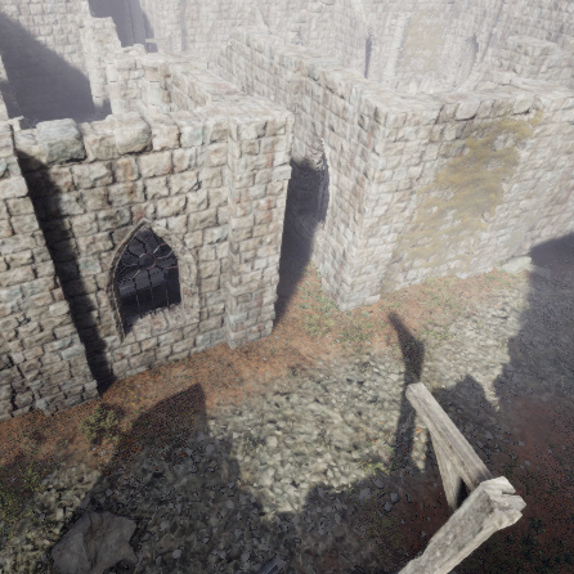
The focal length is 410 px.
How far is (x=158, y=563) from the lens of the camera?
24.3 ft

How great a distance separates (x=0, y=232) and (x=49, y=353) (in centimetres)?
309

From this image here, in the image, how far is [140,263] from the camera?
44.6 feet

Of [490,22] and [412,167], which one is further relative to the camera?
[490,22]

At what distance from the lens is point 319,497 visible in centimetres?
871

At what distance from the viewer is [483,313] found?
13614 millimetres

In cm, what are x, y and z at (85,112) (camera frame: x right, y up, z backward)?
(-1230, 1060, -2378)

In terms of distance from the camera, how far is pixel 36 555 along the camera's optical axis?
7272mm

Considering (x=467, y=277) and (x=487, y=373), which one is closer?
(x=487, y=373)

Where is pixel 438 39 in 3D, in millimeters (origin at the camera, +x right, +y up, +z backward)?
(10807, 18077, -31383)

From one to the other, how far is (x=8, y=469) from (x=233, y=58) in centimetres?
1695

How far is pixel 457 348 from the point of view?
1230 cm

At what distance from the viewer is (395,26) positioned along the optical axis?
2894 cm

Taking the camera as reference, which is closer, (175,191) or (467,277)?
(175,191)

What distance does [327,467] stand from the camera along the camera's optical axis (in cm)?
922

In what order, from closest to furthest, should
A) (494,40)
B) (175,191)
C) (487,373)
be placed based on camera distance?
(175,191)
(487,373)
(494,40)

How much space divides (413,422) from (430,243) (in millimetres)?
5664

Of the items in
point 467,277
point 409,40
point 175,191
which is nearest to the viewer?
point 175,191

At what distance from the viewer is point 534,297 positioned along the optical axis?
14.4 metres

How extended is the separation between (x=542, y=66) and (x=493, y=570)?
1779 centimetres

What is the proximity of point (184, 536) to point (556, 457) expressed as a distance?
8292 millimetres

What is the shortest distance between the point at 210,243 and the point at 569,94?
10.0 meters

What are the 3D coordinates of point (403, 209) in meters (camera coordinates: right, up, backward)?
(3.04, 2.08, -11.41)
